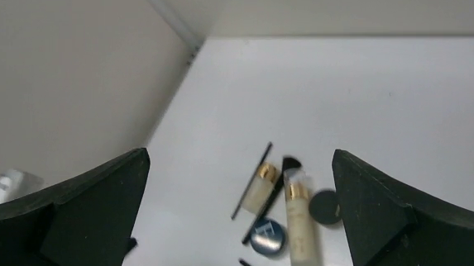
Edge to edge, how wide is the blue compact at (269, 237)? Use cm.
6.2 cm
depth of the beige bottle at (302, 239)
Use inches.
20.8 in
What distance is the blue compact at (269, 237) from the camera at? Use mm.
567 mm
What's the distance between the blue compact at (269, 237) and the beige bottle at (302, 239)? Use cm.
6.6 cm
